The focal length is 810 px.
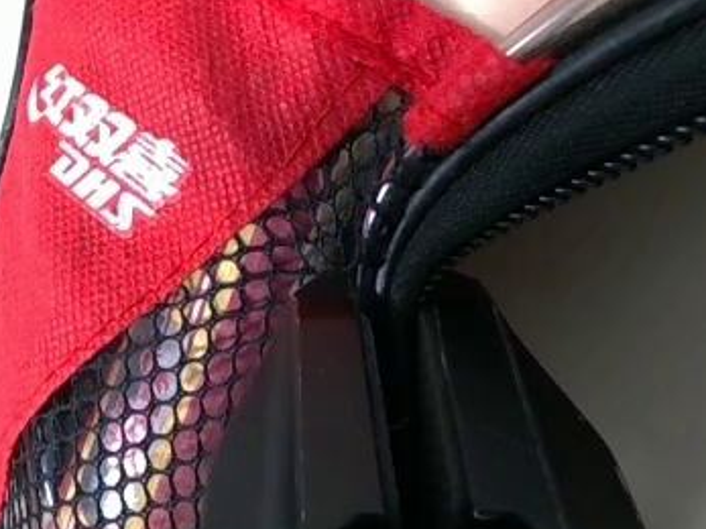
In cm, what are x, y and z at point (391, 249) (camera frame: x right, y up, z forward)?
(0.4, 0.2, 8.0)

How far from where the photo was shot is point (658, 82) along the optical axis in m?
0.066

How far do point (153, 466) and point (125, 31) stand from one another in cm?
5.8

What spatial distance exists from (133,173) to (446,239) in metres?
0.048

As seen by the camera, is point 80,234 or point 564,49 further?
point 80,234

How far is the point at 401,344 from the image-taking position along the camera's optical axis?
8.0cm

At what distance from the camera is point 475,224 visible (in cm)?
7.6

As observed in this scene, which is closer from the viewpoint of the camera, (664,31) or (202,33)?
(664,31)

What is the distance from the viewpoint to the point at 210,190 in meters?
0.101

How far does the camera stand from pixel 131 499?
108mm

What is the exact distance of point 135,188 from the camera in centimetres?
10.5

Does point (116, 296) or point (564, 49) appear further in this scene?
point (116, 296)

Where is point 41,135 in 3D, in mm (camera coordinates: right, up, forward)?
(-46, 19, 114)

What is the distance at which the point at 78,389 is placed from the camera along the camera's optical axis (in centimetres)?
11.2

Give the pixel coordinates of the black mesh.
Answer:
(131, 489)

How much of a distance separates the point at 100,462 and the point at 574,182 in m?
0.074

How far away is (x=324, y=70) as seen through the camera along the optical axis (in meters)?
0.093
